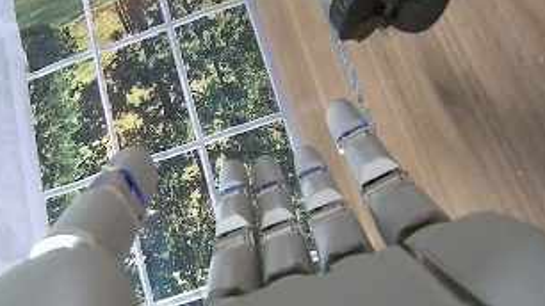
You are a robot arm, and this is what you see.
Estimate how far from the lens pixel (27, 22) is. Answer in cm. Number only.
Answer:
66.1
Which object, pixel (415, 68) or pixel (161, 217), has more distance to the camera?
Answer:
pixel (161, 217)
How far off is pixel (323, 50) from whoever took this picture? Answer in cm. Number only.
Answer:
37.6
Is pixel (300, 143) in front of pixel (426, 132), as seen from the camera? (Y/N)
Answer:
N
depth of pixel (56, 200)
Answer in cm. Number only.
Answer:
57.4
How far off is pixel (27, 22) from pixel (161, 217)? Answer in cm. Number only.
Answer:
40.5
Distance, pixel (323, 50) to pixel (56, 200)? Answer in cm. Number only.
Answer:
45.1
